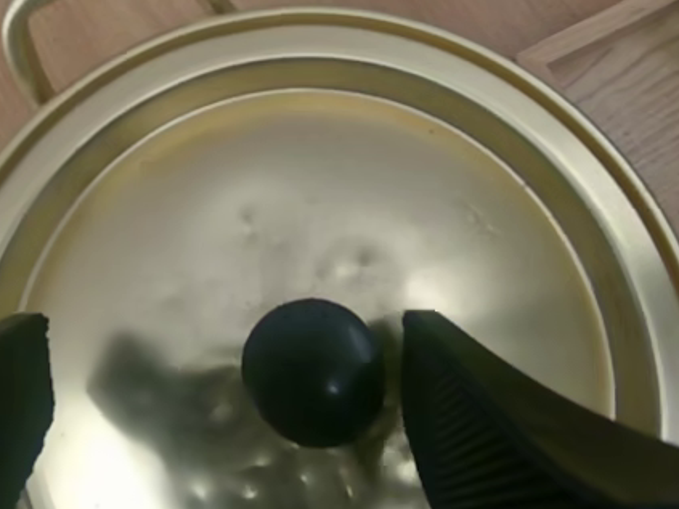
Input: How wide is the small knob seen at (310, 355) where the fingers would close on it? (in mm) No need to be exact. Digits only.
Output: 25
